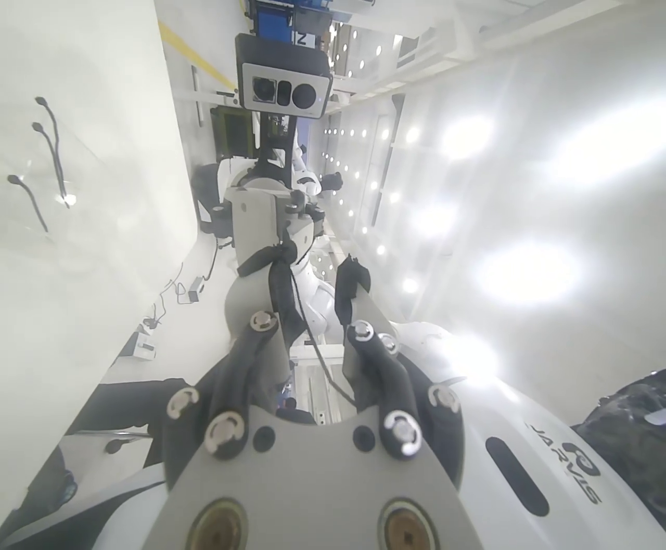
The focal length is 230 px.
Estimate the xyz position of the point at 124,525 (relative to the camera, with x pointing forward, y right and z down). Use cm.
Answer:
(24.3, -20.5, 26.4)

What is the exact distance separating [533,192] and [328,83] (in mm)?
4195

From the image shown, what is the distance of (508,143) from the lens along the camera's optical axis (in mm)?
3352

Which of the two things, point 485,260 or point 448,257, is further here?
point 448,257

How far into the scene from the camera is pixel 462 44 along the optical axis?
12.394ft

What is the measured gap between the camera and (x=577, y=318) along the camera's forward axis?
2.745 m

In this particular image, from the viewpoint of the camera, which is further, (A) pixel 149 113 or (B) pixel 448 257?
(B) pixel 448 257

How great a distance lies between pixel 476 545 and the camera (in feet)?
0.142

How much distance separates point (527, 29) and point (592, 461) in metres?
5.171

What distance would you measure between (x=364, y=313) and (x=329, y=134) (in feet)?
23.500

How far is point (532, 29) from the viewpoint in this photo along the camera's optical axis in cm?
312.3

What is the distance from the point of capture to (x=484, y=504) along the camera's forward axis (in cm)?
25.4

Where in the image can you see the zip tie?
(322, 360)

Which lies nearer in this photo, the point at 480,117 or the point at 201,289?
the point at 201,289

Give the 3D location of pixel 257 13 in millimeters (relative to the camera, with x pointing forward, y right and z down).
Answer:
(4330, -1175, -4845)

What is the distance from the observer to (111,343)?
1.004 feet

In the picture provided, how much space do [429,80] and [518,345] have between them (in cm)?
496.9

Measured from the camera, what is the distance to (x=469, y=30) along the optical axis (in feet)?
12.151
